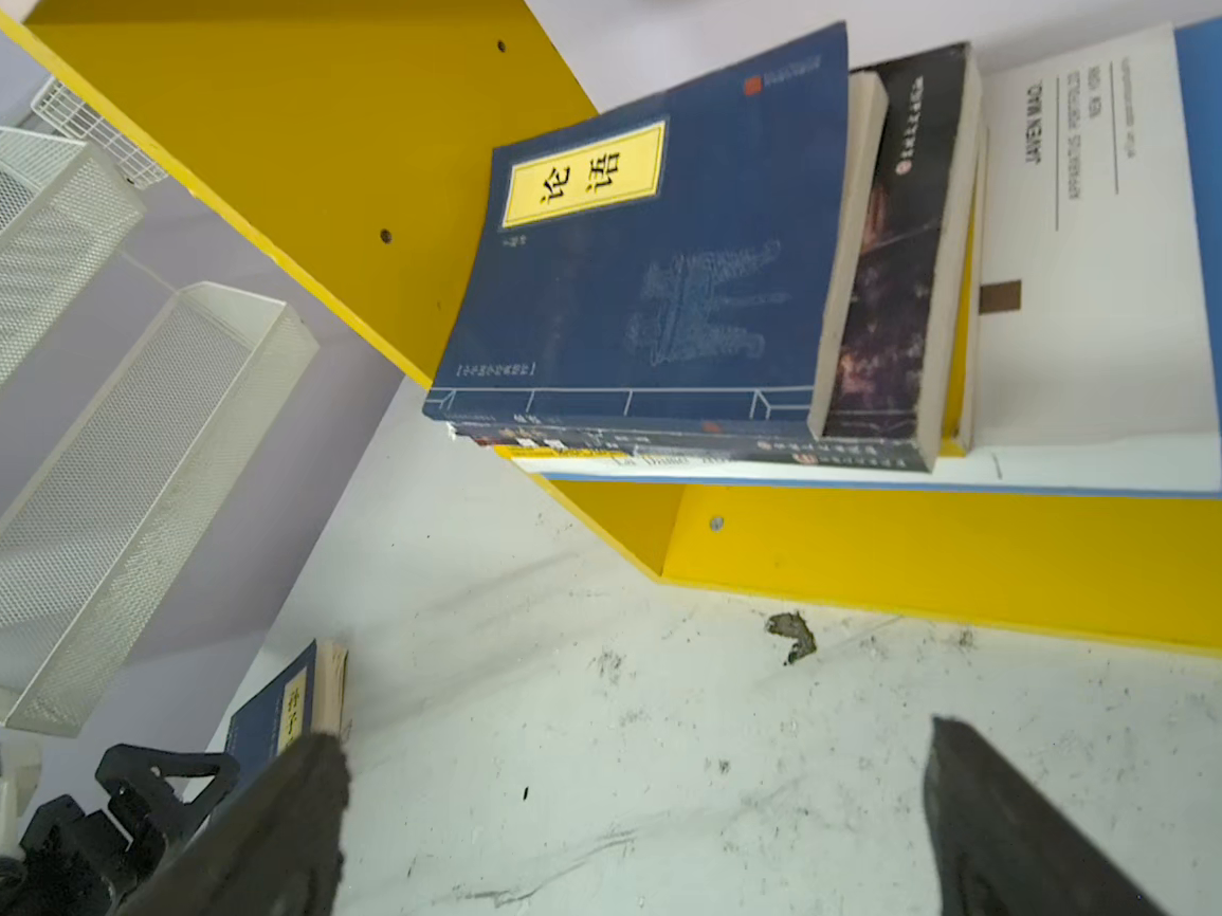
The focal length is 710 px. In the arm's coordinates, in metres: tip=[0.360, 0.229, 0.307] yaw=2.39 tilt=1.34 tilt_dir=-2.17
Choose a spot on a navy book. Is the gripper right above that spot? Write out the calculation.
Navy book: at (664, 266)
Spot straight below the gripper: below the image
Error right in the image ~ -0.014 m
Error up in the image ~ 0.178 m
Image right, in the arm's axes = (cos(yaw), sin(yaw)) = (cos(2.39), sin(2.39)) = (-0.731, 0.683)
Image up, in the arm's axes = (-sin(yaw), cos(yaw)) = (-0.683, -0.731)
Move = error right * image right + error up * image up = -0.014 * (-0.731, 0.683) + 0.178 * (-0.683, -0.731) = (-0.111, -0.140) m
New position = tip + move = (0.360, 0.229) + (-0.111, -0.140) = (0.249, 0.089) m
Length of the move = sqrt((-0.111)**2 + (-0.140)**2) = 0.179 m
Lined up (within 0.02 m)? 0.179 >= 0.02, so no
